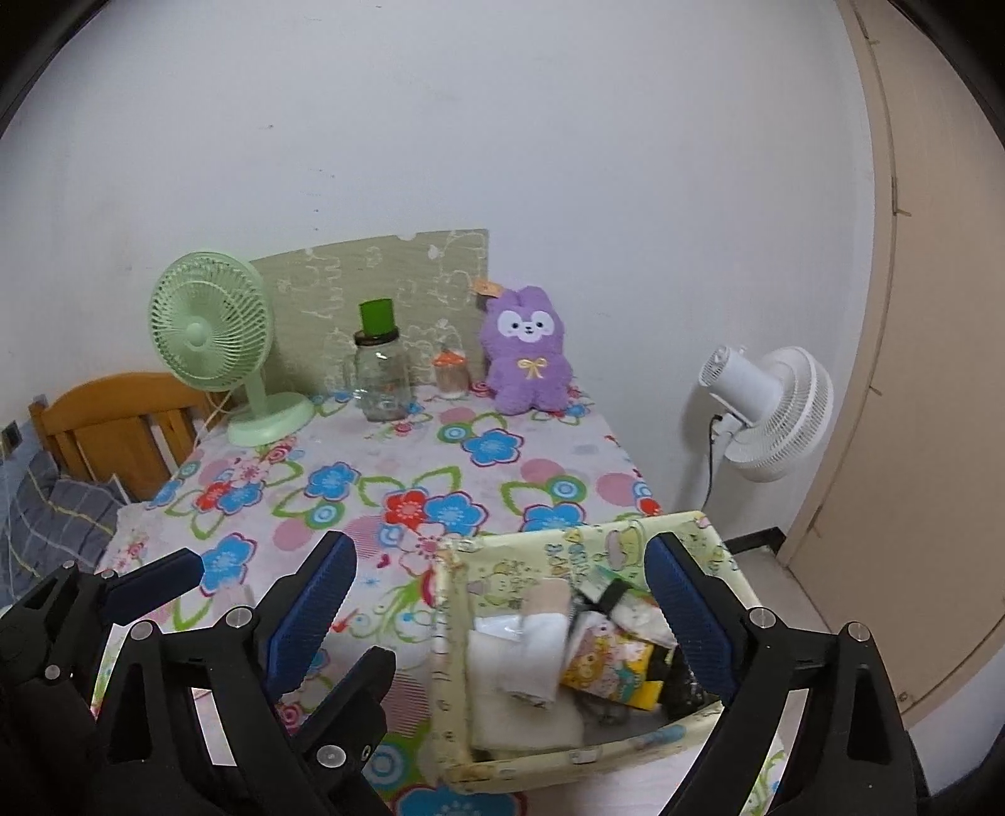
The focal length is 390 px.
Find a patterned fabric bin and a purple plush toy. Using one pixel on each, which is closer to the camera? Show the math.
Patterned fabric bin: pixel (483, 574), depth ≈ 25.6 cm
Purple plush toy: pixel (521, 332), depth ≈ 59.1 cm
Depths: 25.6 < 59.1
Closer to the camera: patterned fabric bin
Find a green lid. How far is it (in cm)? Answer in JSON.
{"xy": [378, 312], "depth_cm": 52.2}
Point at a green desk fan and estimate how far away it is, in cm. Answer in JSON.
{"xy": [211, 316], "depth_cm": 39.2}
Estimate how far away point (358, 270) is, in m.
0.603
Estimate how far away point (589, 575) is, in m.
0.259
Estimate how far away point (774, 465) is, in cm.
56.7
